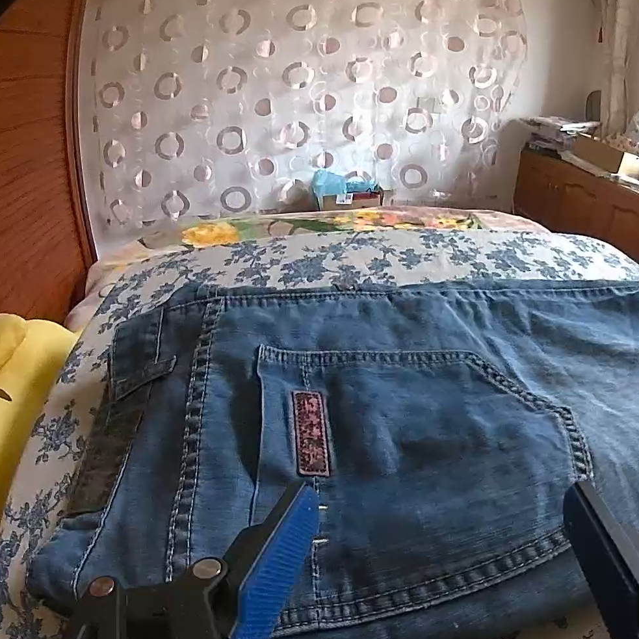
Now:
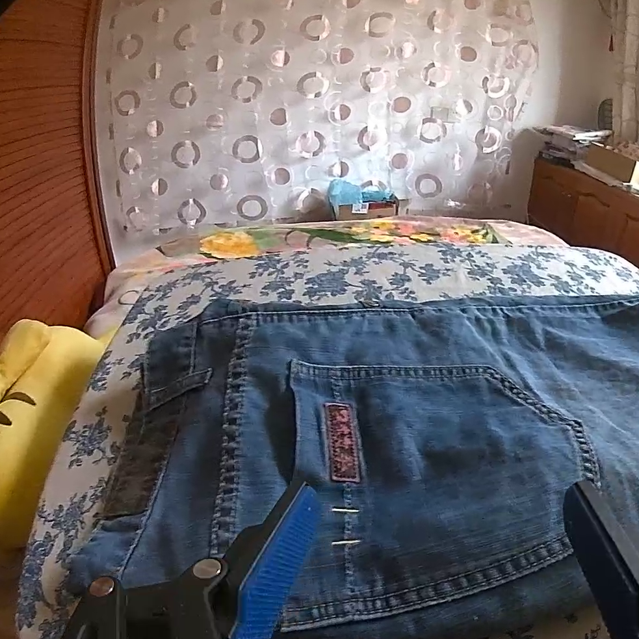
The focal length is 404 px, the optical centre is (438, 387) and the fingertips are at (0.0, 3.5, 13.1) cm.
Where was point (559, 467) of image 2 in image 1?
[547, 457]
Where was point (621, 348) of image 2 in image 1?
[612, 331]
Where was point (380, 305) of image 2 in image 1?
[356, 288]
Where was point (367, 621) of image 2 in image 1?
[335, 630]
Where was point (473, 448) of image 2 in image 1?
[453, 439]
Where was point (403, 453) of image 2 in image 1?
[376, 444]
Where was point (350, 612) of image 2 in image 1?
[316, 619]
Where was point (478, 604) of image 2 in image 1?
[460, 610]
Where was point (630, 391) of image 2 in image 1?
[623, 374]
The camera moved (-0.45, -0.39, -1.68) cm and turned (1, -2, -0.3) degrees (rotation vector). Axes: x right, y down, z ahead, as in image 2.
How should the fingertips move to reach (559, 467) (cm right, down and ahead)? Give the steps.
In image 1: (547, 457)
Lens distortion: small
With the camera's turn undone = (547, 457) rotated by (-1, 2, 0.3) degrees = (562, 466)
Disparity in x = 562 - 559 = 3 px, too small to triangulate
Estimated depth ≈ 19.7 cm
Right of the camera ≈ 6.2 cm
Down from the camera ≈ 4.1 cm
Offset = (right, down, depth) - fingertips = (6.2, 4.1, 19.7) - (0.0, 3.5, 13.1) = (6.2, 0.6, 6.6) cm
Between the fingers? no
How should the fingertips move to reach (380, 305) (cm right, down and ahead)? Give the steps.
In image 1: (356, 288)
Lens distortion: too large to triangulate
Estimated depth ≈ 27.7 cm
Right of the camera ≈ -4.1 cm
Down from the camera ≈ -5.8 cm
Offset = (right, down, depth) - fingertips = (-4.1, -5.8, 27.7) - (0.0, 3.5, 13.1) = (-4.1, -9.3, 14.6) cm
Between the fingers? no
